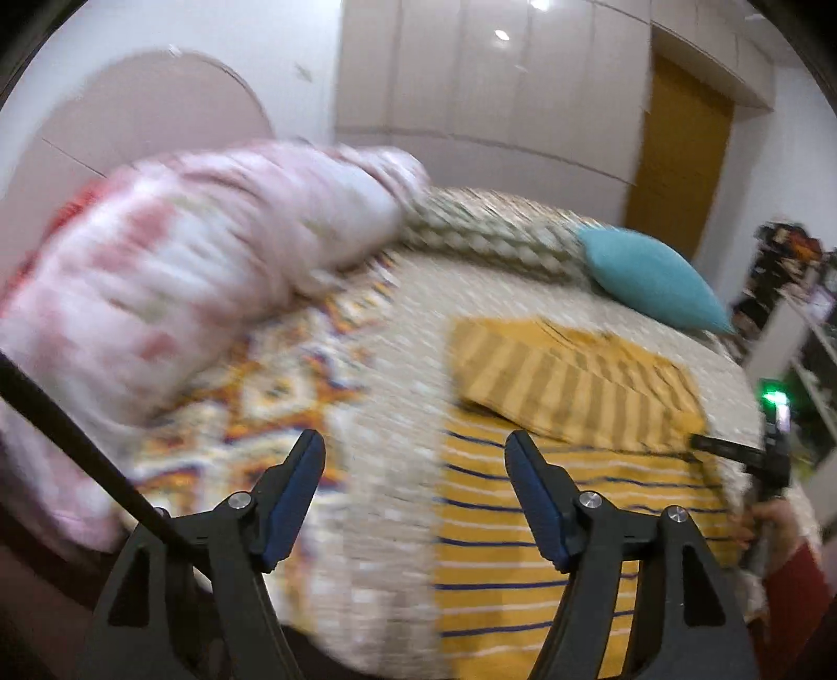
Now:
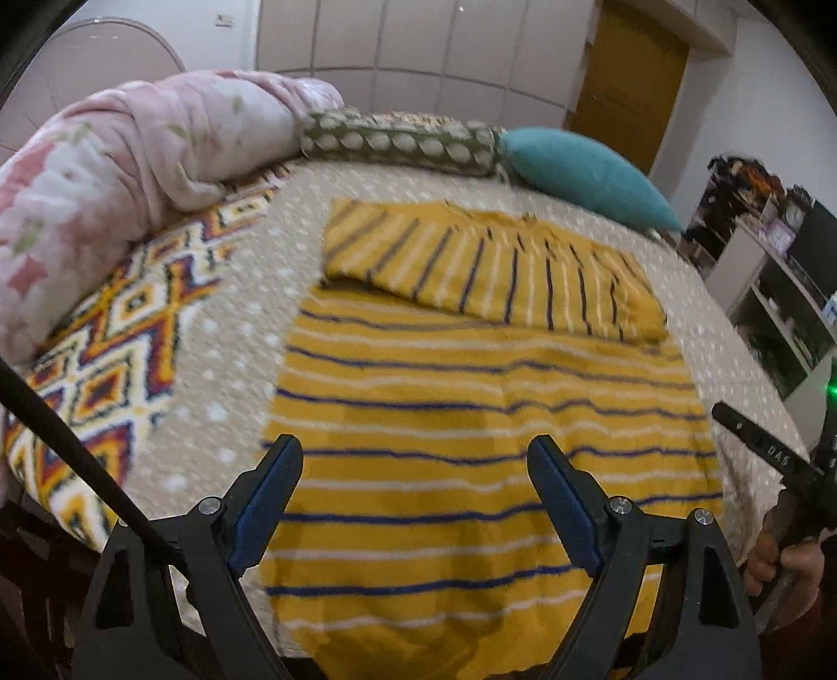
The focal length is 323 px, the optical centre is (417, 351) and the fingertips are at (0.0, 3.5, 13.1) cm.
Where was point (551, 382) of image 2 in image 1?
[622, 491]
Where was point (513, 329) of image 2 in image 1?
[596, 452]
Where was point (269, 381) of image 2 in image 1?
[433, 490]
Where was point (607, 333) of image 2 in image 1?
[662, 451]
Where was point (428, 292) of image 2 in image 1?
[538, 421]
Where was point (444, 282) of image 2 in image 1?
[548, 413]
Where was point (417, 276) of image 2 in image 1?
[529, 406]
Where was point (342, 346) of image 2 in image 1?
[484, 464]
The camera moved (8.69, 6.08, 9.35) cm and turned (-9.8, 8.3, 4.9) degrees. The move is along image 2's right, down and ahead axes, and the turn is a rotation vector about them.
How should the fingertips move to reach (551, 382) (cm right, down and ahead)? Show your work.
Match in image 1: (622, 491)
Lens distortion: too large to triangulate
Estimated depth ~ 24.3 cm
Right of the camera ~ 10.8 cm
Down from the camera ~ 2.4 cm
Offset = (right, down, depth) - fingertips = (10.8, 2.4, 24.3) - (0.0, 3.5, 13.1) = (10.8, -1.1, 11.2) cm
Would the fingertips close on that exact spot? no
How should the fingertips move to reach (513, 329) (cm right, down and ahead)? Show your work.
Match in image 1: (596, 452)
Lens distortion: too large to triangulate
Estimated depth ~ 26.9 cm
Right of the camera ~ 8.3 cm
Down from the camera ~ -1.9 cm
Offset = (right, down, depth) - fingertips = (8.3, -1.9, 26.9) - (0.0, 3.5, 13.1) = (8.3, -5.4, 13.8) cm
Would the fingertips close on that exact spot? no
